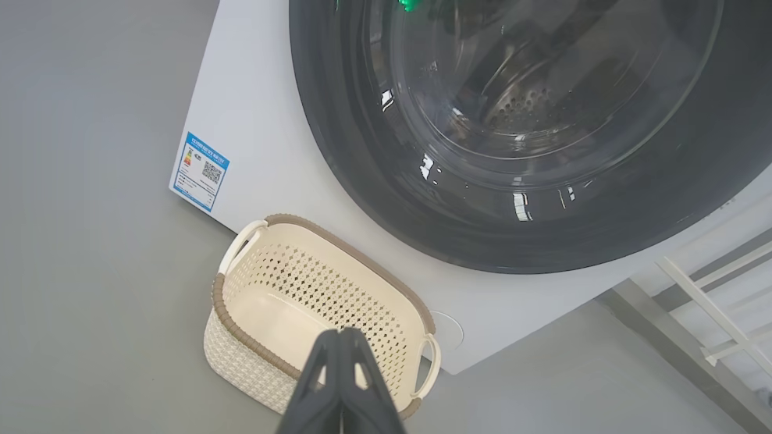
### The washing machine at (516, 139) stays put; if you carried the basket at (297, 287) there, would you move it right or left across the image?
right

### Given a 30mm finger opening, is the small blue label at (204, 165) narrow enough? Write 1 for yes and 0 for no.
0

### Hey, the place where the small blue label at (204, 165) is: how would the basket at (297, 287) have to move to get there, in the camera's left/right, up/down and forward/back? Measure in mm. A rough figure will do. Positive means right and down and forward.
-118, -167, -58

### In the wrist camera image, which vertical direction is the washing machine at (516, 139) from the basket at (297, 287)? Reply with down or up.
up

